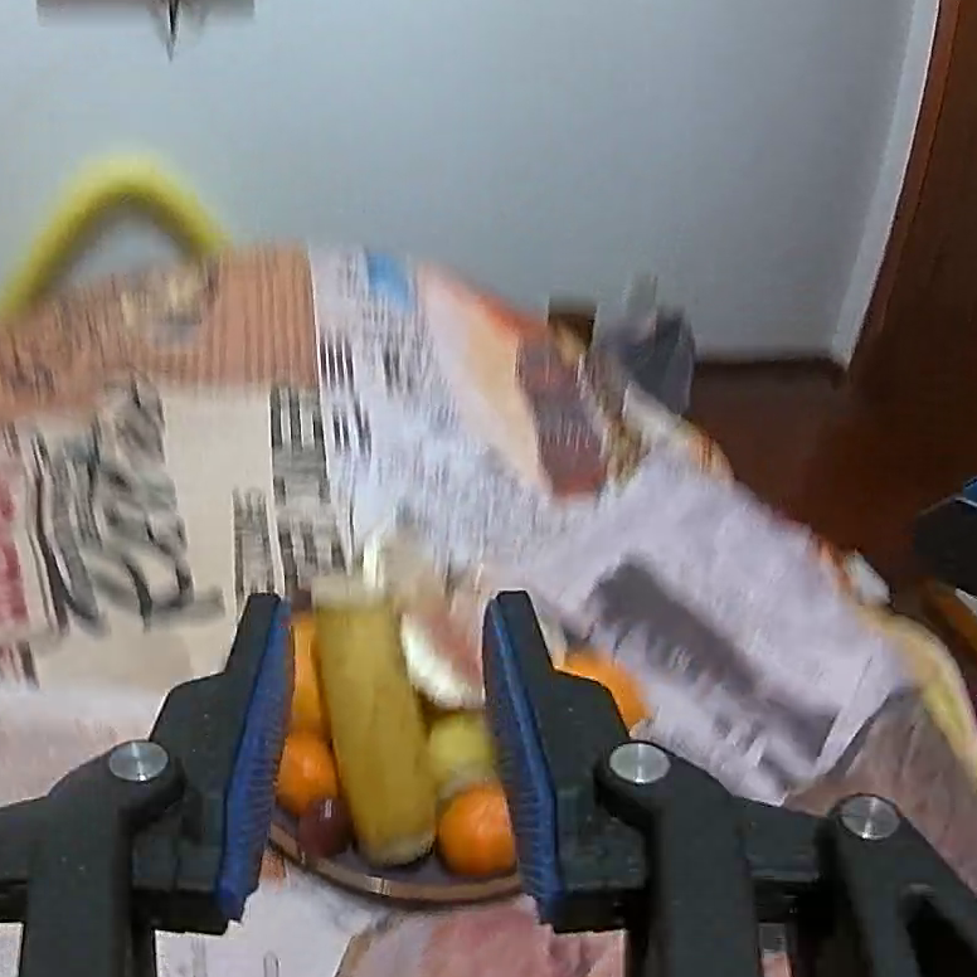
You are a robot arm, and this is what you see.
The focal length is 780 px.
- I'm curious how wide the long yellow banana is. Measure in mm. Tell me briefly.
- Around 37 millimetres across.
- Range to the dark grape? Measure in mm. Answer in a sentence.
- The depth is 269 millimetres.
- From the table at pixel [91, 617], how far is the brown plate at pixel [393, 881]? Measure in mm. Tell me briefly.
- Somewhere around 209 millimetres.
- Find the depth of the long yellow banana. Measure in mm. Tell me briefly.
- Maybe 270 millimetres.
